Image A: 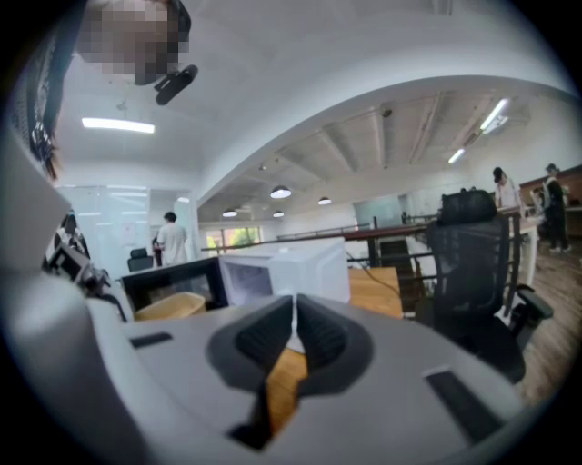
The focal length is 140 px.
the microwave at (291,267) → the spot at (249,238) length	607cm
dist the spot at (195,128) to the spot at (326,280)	379cm
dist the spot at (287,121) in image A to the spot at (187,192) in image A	287cm
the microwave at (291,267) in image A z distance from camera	26cm
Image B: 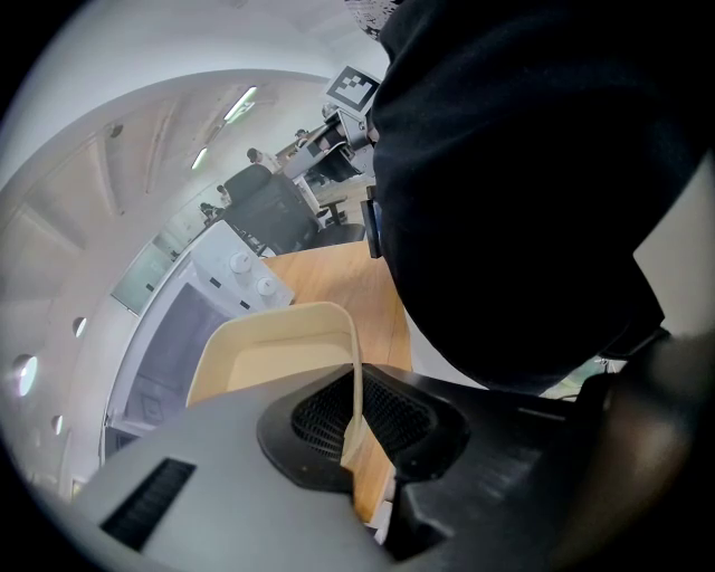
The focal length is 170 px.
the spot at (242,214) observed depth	88cm
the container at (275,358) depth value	15cm
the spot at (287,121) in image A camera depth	129cm
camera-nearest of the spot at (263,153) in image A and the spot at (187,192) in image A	The spot at (263,153) in image A
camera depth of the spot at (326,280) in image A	32cm
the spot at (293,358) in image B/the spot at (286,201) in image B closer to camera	The spot at (293,358) in image B
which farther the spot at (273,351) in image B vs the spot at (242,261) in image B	The spot at (242,261) in image B
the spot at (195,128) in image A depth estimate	227cm
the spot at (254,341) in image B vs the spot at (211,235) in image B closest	The spot at (254,341) in image B
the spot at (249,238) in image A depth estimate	596cm
